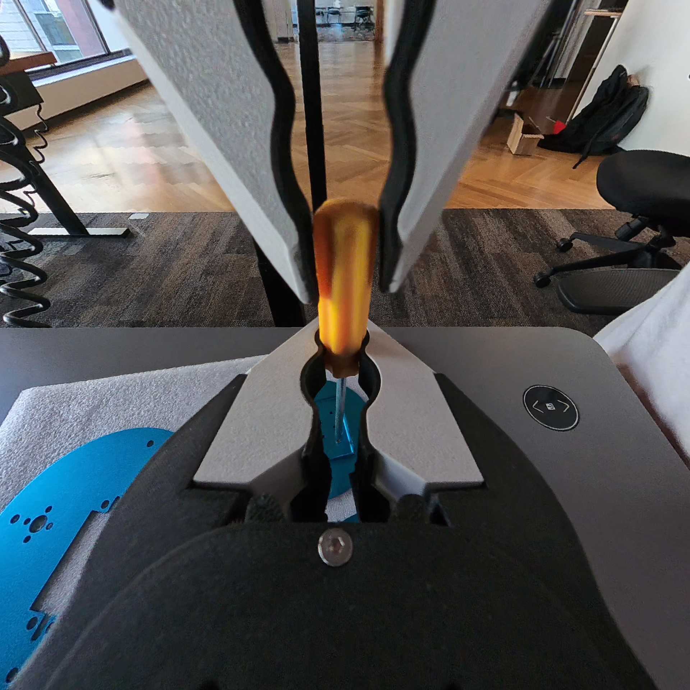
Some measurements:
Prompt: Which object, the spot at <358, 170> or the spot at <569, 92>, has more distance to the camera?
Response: The spot at <569, 92>.

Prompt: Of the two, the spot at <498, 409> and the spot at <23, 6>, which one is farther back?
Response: The spot at <23, 6>.

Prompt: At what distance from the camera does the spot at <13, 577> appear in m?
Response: Around 0.14 metres.

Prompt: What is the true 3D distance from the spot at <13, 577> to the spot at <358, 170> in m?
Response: Around 2.65 metres.

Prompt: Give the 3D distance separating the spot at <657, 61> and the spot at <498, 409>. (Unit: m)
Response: Around 3.56 metres.

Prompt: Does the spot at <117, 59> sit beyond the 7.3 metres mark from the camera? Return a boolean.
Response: False

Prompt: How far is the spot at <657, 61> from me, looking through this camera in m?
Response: Around 2.10 metres.

